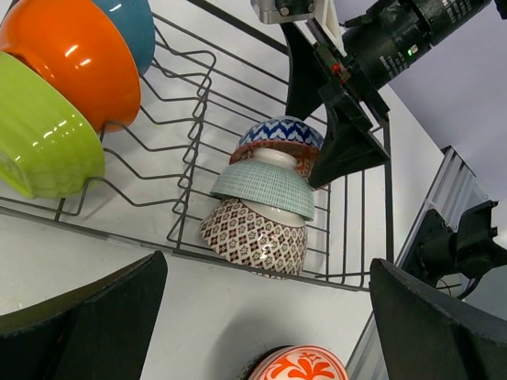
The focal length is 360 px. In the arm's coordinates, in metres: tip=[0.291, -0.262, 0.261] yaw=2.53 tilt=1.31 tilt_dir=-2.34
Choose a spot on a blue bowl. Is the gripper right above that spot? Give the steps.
Blue bowl: at (130, 16)
Spot straight below the gripper: (143, 320)
Error right in the picture: about -0.071 m
Error up in the picture: about 0.224 m
Picture right, in the arm's axes = (cos(yaw), sin(yaw)) = (cos(2.53), sin(2.53)) = (-0.819, 0.574)
Picture up, in the arm's axes = (-sin(yaw), cos(yaw)) = (-0.574, -0.819)
Move = error right * picture right + error up * picture up = -0.071 * (-0.819, 0.574) + 0.224 * (-0.574, -0.819) = (-0.070, -0.224) m
Target = tip + move = (0.291, -0.262) + (-0.070, -0.224) = (0.221, -0.486) m
Distance to move = sqrt((-0.070)^2 + (-0.224)^2) = 0.235 m
Lined up (within 0.02 m)? 0.235 >= 0.02, so no
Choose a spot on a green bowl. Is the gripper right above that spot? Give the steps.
Green bowl: at (252, 180)
Spot straight below the gripper: (143, 320)
Error right in the picture: about 0.058 m
Error up in the picture: about 0.120 m
Picture right, in the arm's axes = (cos(yaw), sin(yaw)) = (cos(2.53), sin(2.53)) = (-0.819, 0.574)
Picture up, in the arm's axes = (-sin(yaw), cos(yaw)) = (-0.574, -0.819)
Move = error right * picture right + error up * picture up = 0.058 * (-0.819, 0.574) + 0.120 * (-0.574, -0.819) = (-0.116, -0.065) m
Target = tip + move = (0.291, -0.262) + (-0.116, -0.065) = (0.175, -0.327) m
Distance to move = sqrt((-0.116)^2 + (-0.065)^2) = 0.133 m
Lined up (within 0.02 m)? 0.133 >= 0.02, so no
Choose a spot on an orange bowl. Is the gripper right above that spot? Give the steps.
Orange bowl: at (65, 38)
Spot straight below the gripper: (143, 320)
Error right in the picture: about -0.107 m
Error up in the picture: about 0.173 m
Picture right, in the arm's axes = (cos(yaw), sin(yaw)) = (cos(2.53), sin(2.53)) = (-0.819, 0.574)
Picture up, in the arm's axes = (-sin(yaw), cos(yaw)) = (-0.574, -0.819)
Move = error right * picture right + error up * picture up = -0.107 * (-0.819, 0.574) + 0.173 * (-0.574, -0.819) = (-0.012, -0.203) m
Target = tip + move = (0.291, -0.262) + (-0.012, -0.203) = (0.279, -0.465) m
Distance to move = sqrt((-0.012)^2 + (-0.203)^2) = 0.203 m
Lined up (within 0.02 m)? 0.203 >= 0.02, so no
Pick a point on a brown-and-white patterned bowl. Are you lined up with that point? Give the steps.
Brown-and-white patterned bowl: at (250, 233)
Spot straight below the gripper: (143, 320)
Error right in the picture: about 0.063 m
Error up in the picture: about 0.071 m
Picture right, in the arm's axes = (cos(yaw), sin(yaw)) = (cos(2.53), sin(2.53)) = (-0.819, 0.574)
Picture up, in the arm's axes = (-sin(yaw), cos(yaw)) = (-0.574, -0.819)
Move = error right * picture right + error up * picture up = 0.063 * (-0.819, 0.574) + 0.071 * (-0.574, -0.819) = (-0.092, -0.022) m
Target = tip + move = (0.291, -0.262) + (-0.092, -0.022) = (0.199, -0.284) m
Distance to move = sqrt((-0.092)^2 + (-0.022)^2) = 0.095 m
Lined up (within 0.02 m)? 0.095 >= 0.02, so no
